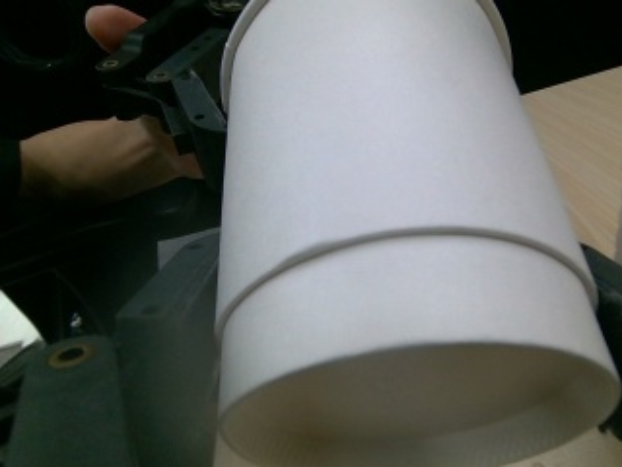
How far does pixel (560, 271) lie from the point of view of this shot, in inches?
Around 2.3 inches
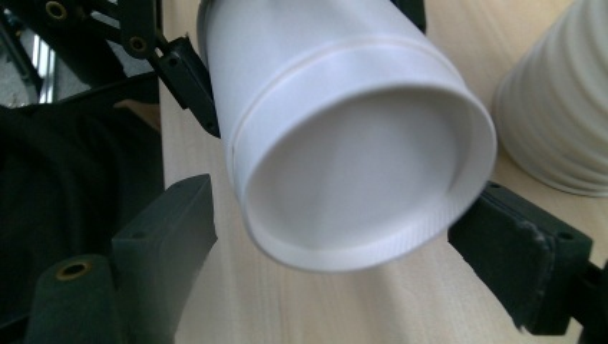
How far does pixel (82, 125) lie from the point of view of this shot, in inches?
Around 10.2 inches
